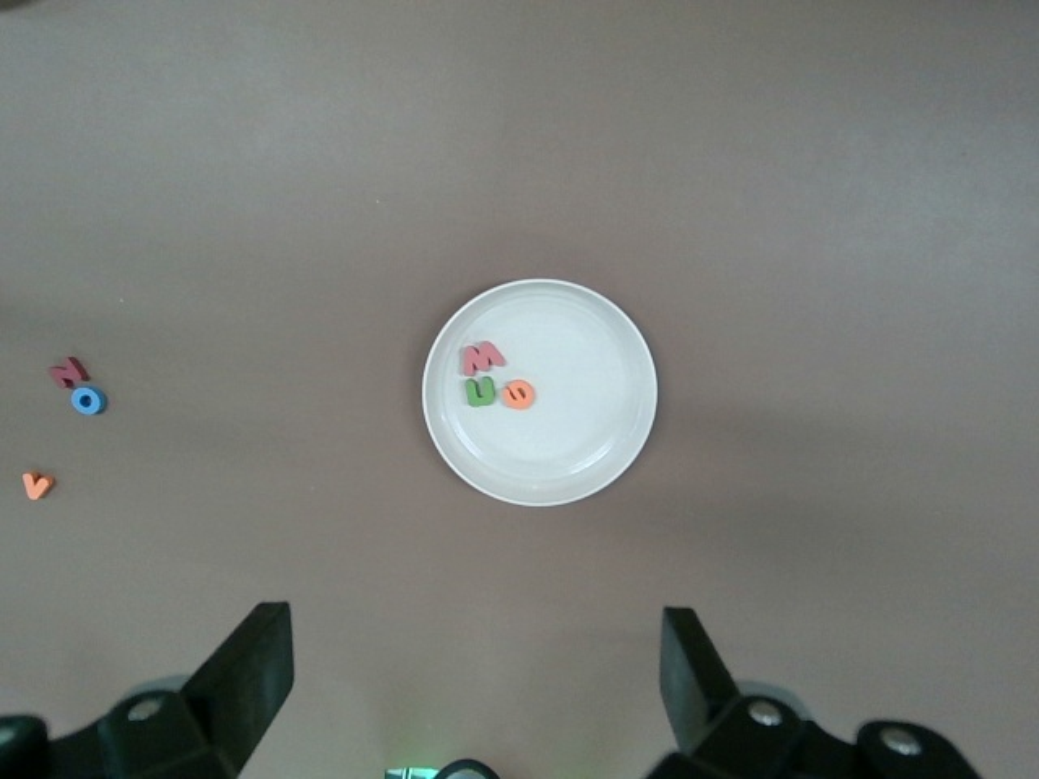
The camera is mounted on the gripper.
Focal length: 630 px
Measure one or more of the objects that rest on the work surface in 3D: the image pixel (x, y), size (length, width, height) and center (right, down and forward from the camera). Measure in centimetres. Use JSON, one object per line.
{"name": "white plate", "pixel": [590, 369], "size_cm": [19.4, 19.3, 1.8], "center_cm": [1.8, 0.5, 54.6]}

